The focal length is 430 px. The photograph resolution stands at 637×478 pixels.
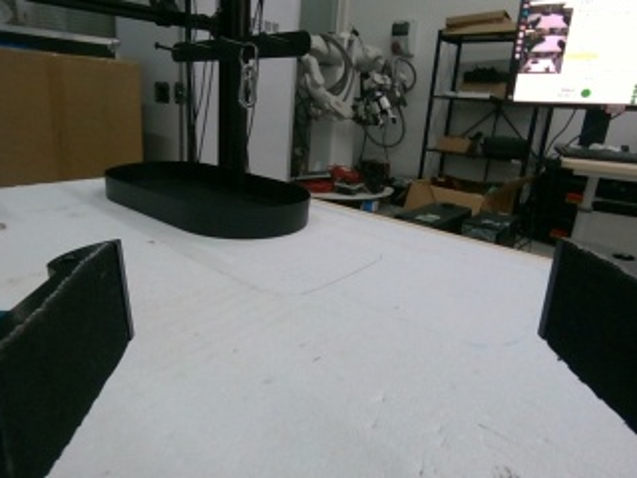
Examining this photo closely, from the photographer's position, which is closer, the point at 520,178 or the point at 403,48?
the point at 520,178

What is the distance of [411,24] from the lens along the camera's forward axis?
3.226 meters

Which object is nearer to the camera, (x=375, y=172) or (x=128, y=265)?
(x=128, y=265)

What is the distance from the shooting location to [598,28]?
1437 millimetres

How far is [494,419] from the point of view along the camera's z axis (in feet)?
0.656

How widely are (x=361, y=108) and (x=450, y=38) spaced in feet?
2.422

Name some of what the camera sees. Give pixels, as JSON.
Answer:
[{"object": "tray", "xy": [206, 204]}]

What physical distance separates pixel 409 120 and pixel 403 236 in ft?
10.428

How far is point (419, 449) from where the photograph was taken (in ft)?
0.587

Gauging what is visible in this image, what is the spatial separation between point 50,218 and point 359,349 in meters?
0.364

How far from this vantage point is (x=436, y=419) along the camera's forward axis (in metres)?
0.197

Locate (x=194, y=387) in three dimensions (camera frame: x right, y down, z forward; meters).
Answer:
(-0.059, 0.070, 0.201)

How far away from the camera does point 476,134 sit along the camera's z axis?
3.170 meters

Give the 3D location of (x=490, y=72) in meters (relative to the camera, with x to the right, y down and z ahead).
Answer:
(1.139, -1.106, 2.947)

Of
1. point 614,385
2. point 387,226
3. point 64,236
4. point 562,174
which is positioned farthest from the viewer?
point 562,174

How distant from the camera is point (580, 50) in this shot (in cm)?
147.8

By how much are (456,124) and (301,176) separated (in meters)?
1.211

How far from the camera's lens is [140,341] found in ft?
0.764
